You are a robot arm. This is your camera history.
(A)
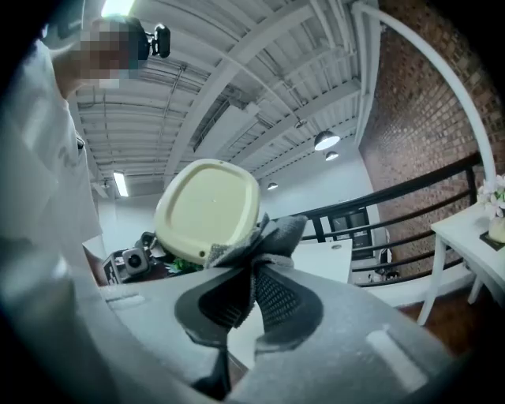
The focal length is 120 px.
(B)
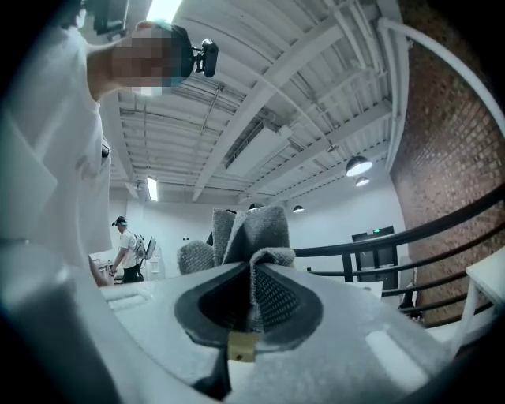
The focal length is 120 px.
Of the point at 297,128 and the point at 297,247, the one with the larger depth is the point at 297,247.
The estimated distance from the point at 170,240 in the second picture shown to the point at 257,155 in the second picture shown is 11.6 ft.
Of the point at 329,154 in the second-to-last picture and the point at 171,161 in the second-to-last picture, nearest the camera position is the point at 171,161 in the second-to-last picture.
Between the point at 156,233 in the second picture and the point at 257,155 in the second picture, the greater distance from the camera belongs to the point at 156,233 in the second picture.
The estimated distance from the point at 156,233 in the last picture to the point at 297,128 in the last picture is 15.2 ft.
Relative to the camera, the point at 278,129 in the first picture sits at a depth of 8.2 ft.
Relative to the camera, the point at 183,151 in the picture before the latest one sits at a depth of 6.7 ft.
